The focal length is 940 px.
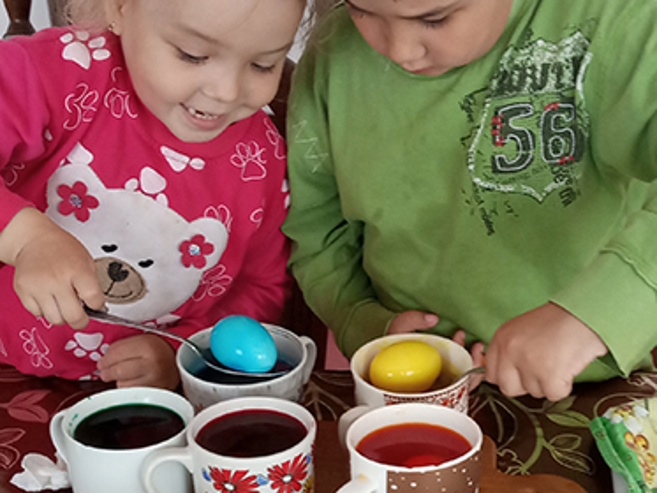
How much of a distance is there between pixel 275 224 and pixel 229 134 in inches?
4.7

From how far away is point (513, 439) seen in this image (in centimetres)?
80

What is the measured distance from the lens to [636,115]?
0.83m

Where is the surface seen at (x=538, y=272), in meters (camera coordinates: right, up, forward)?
(0.22, -0.03, 0.99)

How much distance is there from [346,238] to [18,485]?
1.54 feet

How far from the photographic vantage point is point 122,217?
40.8 inches

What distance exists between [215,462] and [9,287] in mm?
546

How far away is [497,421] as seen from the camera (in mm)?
827

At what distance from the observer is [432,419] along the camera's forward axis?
0.67 metres

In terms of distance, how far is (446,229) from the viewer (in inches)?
39.6

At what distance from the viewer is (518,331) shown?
0.68 meters

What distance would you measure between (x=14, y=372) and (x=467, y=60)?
0.53 metres

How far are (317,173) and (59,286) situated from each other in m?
0.39

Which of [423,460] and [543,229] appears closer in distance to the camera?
[423,460]

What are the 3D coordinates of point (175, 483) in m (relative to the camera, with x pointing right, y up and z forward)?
(-0.11, -0.17, 0.67)

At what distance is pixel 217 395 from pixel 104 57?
0.45m

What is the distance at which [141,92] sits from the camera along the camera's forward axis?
0.97 meters

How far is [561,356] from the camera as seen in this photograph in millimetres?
656

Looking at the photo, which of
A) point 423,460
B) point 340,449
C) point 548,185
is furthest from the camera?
point 548,185

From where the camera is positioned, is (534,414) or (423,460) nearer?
(423,460)

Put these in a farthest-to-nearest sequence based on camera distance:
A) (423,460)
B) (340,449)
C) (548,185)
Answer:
(548,185) > (340,449) > (423,460)

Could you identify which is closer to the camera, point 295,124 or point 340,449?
point 340,449

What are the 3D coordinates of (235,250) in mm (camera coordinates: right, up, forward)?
(-108, -5, 1087)
